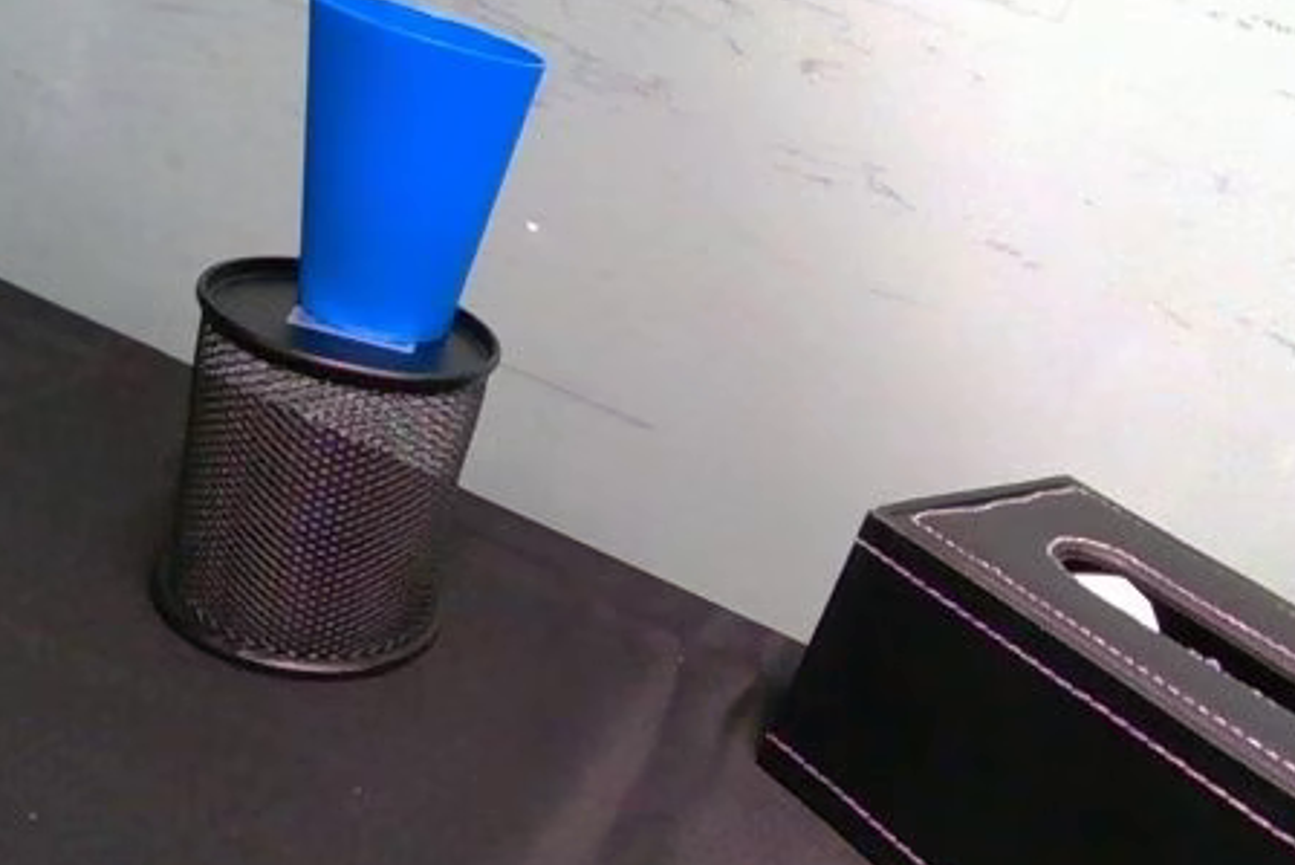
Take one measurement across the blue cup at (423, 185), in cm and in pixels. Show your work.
Actual size ≈ 4.9 cm
Edge pixels: (307, 146), (490, 208)
Size in the image = √((490 - 307)² + (208 - 146)²) = 193 px
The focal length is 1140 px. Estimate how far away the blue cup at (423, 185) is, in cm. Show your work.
Depth = focal length × actual size / size in the image = 1140 × 4.9 / 193 = 28.9 cm
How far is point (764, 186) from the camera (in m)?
0.63
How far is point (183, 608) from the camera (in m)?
0.33
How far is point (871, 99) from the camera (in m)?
0.59
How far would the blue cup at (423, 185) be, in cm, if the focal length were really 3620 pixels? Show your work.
Depth = focal length × actual size / size in the image = 3620 × 4.9 / 193 = 91.9 cm
